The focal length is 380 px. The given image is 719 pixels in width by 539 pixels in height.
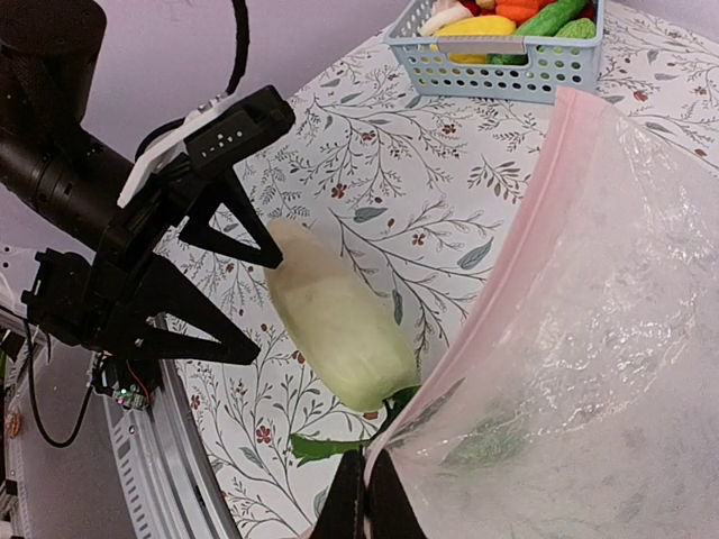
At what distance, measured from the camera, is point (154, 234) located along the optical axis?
18.3cm

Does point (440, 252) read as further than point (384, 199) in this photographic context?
No

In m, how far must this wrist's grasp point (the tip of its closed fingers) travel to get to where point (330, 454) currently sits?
0.19

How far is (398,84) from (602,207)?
0.930ft

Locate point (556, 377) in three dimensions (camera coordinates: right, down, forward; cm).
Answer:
(12.5, 7.0, 21.6)

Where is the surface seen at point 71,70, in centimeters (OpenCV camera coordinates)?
(-12.6, -8.6, 11.8)

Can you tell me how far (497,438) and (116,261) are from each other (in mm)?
239

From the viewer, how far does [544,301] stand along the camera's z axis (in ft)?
0.79

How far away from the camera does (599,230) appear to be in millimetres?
245

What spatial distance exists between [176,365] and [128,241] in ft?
0.83

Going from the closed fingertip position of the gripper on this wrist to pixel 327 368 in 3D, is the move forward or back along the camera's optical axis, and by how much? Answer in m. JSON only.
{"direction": "forward", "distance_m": 0.137}

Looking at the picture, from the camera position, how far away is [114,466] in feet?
1.11

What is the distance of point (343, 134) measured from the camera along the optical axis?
0.42m

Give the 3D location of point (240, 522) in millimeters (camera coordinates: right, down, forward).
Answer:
(-98, 209, 256)

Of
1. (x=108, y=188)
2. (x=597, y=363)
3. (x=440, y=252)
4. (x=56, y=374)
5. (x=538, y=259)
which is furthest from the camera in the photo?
(x=56, y=374)

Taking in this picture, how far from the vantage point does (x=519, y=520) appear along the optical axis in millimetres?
184

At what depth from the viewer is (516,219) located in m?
0.28

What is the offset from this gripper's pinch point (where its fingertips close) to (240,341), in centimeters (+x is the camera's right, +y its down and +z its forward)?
(-6.4, -1.4, 9.8)

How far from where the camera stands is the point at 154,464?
31.7 centimetres

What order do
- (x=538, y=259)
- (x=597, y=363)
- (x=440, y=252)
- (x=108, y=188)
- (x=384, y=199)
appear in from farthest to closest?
(x=384, y=199) → (x=440, y=252) → (x=538, y=259) → (x=597, y=363) → (x=108, y=188)

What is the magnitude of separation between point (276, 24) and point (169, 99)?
7.61 inches

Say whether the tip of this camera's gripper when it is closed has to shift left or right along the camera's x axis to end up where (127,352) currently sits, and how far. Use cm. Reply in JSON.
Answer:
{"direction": "left", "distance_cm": 12.5}

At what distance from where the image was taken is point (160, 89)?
453mm

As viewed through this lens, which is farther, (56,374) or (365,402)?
(56,374)

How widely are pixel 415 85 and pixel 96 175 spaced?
0.33 meters

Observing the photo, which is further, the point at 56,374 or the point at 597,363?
the point at 56,374

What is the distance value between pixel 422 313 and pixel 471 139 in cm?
17.5
